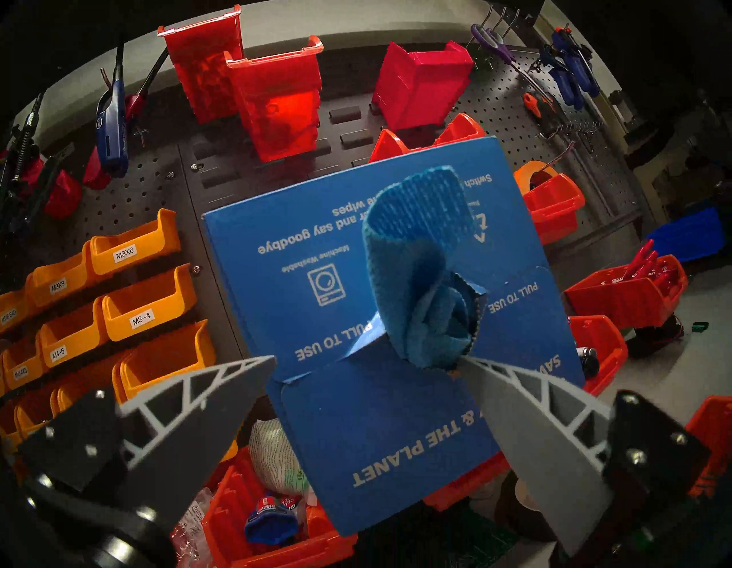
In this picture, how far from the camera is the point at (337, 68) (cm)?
about 45.5 cm

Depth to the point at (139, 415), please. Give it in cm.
about 6.0 cm

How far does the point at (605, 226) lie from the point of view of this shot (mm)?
about 517 mm

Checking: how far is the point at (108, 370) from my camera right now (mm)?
about 290 mm

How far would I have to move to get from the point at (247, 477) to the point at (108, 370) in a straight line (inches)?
about 8.6 in

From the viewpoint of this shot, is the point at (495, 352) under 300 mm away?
yes

